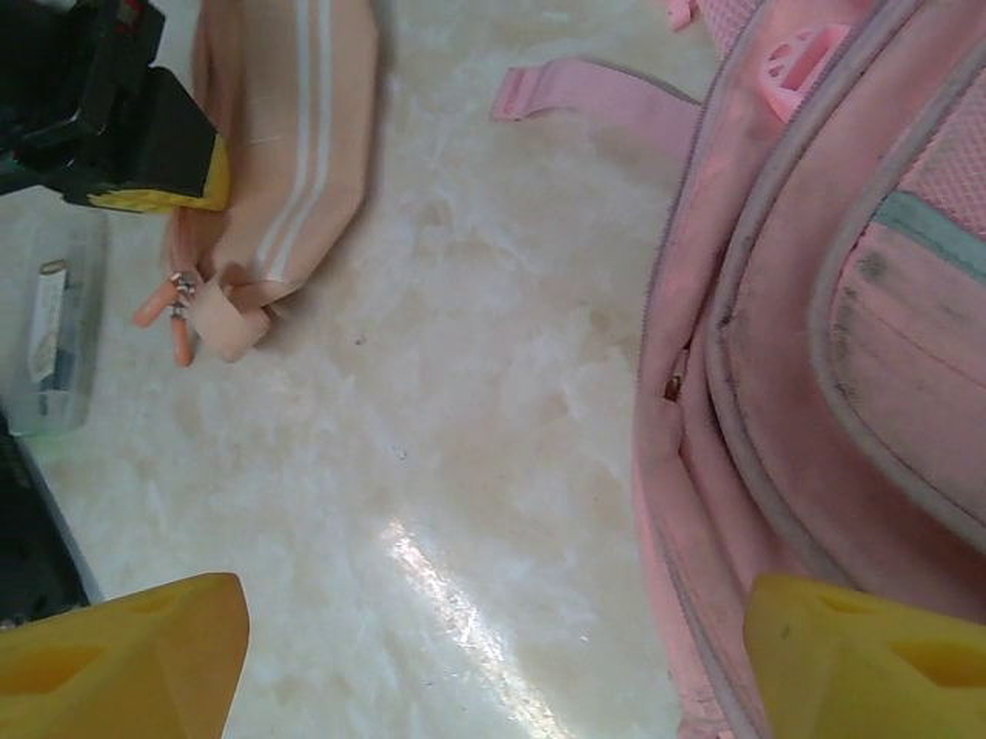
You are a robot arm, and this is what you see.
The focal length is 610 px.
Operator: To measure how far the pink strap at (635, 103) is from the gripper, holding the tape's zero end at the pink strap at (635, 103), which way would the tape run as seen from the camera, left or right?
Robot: Left.
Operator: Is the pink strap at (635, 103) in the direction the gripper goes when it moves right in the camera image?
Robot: Yes.
